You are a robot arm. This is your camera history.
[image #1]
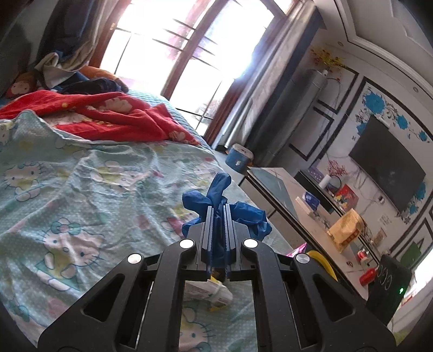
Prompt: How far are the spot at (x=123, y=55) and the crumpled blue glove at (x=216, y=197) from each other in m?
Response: 1.57 m

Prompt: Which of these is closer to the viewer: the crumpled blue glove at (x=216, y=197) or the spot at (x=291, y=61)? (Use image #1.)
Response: the crumpled blue glove at (x=216, y=197)

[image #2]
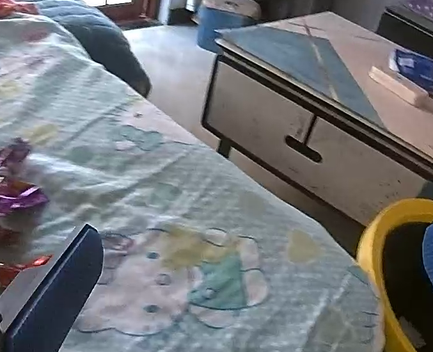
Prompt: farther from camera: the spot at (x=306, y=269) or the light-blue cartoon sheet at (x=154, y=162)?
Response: the light-blue cartoon sheet at (x=154, y=162)

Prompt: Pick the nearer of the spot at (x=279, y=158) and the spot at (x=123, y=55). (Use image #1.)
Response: the spot at (x=123, y=55)

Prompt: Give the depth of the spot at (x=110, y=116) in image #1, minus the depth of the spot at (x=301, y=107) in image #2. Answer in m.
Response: -0.49 m

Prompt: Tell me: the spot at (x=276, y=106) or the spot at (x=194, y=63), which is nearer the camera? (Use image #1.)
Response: the spot at (x=194, y=63)

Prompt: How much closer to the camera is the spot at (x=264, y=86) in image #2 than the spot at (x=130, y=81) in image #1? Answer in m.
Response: 0.32 m

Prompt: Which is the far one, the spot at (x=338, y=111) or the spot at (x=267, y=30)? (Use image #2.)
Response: the spot at (x=267, y=30)

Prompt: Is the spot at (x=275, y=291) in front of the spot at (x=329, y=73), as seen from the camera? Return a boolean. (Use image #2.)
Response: true

